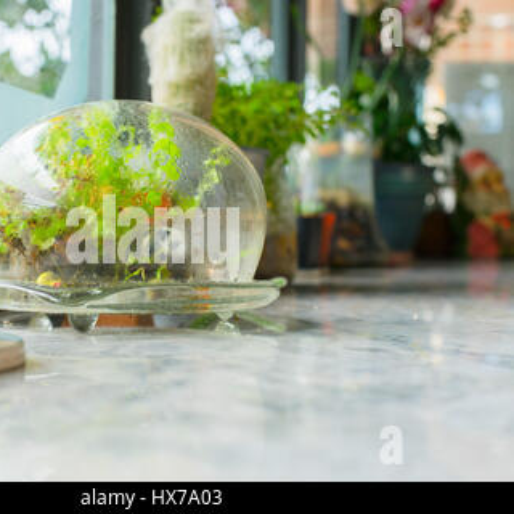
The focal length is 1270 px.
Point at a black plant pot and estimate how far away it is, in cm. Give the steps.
Position in the image: (402, 201)
Endpoints: (399, 251), (402, 163)
Size in pixels = √((402 − 399)² + (251 − 163)²) = 88 px
True size ≈ 14.2 cm
Distance = focal length × true size / size in pixels = 1270 × 14.2 / 88 = 204.9 cm
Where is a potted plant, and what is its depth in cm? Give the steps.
Position in the image: (270, 151)
Endpoints: (262, 81), (288, 278)
Size in pixels = √((288 − 262)² + (278 − 81)²) = 199 px
True size ≈ 18.5 cm
Distance = focal length × true size / size in pixels = 1270 × 18.5 / 199 = 118.1 cm
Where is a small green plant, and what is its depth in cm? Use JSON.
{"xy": [85, 183], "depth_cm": 78.4}
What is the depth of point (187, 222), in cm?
79.1
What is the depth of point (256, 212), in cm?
84.4
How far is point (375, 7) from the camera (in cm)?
200.4
